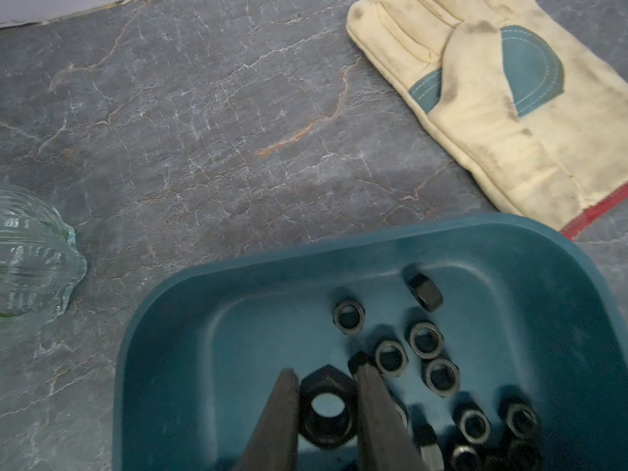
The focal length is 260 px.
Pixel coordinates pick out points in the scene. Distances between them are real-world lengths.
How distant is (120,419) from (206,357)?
65mm

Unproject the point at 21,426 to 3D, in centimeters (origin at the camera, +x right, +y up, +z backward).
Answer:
(-22.7, -13.9, -21.5)

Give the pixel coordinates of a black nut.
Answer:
(325, 411)

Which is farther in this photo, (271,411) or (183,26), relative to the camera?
(183,26)

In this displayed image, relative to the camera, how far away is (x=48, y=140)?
0.866 ft

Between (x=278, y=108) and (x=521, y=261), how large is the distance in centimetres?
21.1

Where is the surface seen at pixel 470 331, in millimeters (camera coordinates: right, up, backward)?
(107, -61, -178)

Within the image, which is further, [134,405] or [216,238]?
[216,238]

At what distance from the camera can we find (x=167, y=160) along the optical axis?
0.789 ft

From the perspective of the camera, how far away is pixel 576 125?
0.611ft

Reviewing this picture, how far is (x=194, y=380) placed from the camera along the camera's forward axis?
0.192m

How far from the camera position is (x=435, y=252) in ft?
0.583

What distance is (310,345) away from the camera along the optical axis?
0.628 ft

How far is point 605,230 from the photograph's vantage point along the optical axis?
0.180 metres

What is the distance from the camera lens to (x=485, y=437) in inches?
6.19

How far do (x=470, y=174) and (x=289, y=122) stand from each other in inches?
6.03

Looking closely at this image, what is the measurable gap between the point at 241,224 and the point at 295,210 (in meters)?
0.046

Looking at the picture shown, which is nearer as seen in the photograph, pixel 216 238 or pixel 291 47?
pixel 216 238
